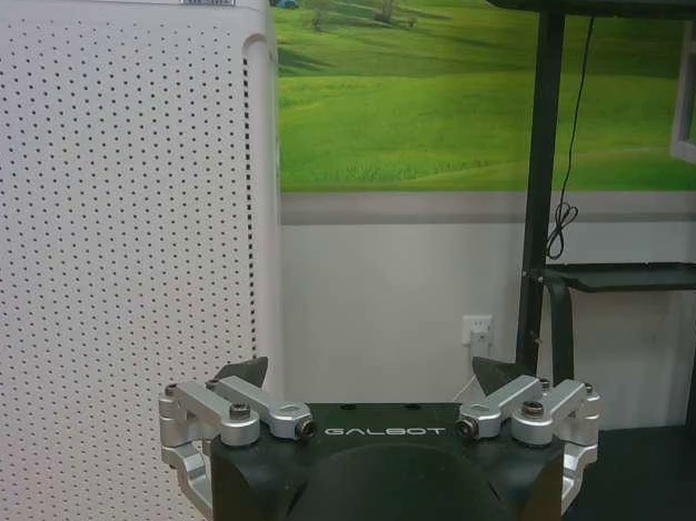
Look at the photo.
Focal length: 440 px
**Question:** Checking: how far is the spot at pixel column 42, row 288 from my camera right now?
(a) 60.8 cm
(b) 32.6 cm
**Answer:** a

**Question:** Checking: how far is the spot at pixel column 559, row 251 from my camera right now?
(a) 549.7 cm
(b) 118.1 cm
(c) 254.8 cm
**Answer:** b

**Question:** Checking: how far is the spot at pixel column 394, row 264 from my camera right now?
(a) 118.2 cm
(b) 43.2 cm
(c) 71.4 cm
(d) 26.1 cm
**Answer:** a

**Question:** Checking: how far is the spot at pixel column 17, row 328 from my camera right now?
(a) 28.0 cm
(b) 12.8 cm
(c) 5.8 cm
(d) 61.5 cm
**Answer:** d

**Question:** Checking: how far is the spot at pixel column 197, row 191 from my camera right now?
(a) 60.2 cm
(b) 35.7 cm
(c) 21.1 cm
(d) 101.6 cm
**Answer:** a

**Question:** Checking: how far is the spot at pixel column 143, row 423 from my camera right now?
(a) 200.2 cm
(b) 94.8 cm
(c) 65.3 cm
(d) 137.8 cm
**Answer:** c

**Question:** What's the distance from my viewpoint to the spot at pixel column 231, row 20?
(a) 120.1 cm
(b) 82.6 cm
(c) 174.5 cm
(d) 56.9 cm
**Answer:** d

